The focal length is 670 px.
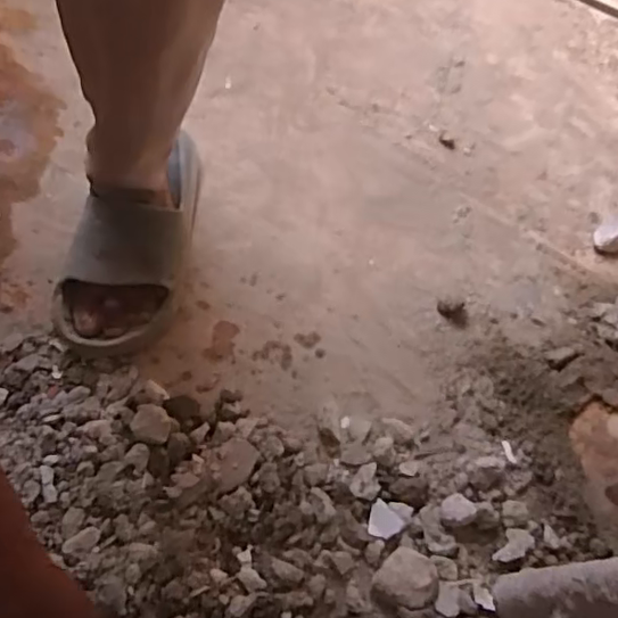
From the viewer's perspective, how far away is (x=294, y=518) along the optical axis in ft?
1.882

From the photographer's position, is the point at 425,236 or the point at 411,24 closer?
the point at 425,236

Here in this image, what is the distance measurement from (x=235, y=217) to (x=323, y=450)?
26.8 centimetres

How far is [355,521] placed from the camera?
591mm

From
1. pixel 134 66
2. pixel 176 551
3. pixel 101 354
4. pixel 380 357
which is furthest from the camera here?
pixel 380 357

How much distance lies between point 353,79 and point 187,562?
0.595m

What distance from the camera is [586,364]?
2.340ft

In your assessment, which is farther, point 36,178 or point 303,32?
point 303,32

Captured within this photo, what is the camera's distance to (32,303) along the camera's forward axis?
0.629 metres

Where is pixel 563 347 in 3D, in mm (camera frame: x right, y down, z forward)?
(251, 39, 711)

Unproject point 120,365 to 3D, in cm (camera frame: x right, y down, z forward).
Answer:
(-17.8, 5.4, 61.5)

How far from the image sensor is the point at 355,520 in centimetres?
59.1

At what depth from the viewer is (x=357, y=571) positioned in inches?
22.49

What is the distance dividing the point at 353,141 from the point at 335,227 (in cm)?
12.3

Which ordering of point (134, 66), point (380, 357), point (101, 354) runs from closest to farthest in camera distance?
point (134, 66) → point (101, 354) → point (380, 357)

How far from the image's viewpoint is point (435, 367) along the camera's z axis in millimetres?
681

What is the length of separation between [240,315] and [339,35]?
0.427 meters

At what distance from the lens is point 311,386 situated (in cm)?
64.6

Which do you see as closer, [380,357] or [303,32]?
[380,357]

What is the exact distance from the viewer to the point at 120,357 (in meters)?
0.619

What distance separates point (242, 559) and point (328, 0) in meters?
0.718

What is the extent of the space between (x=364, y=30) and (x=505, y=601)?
0.681 meters

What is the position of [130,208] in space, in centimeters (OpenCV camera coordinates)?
(-16.6, -9.3, 60.9)
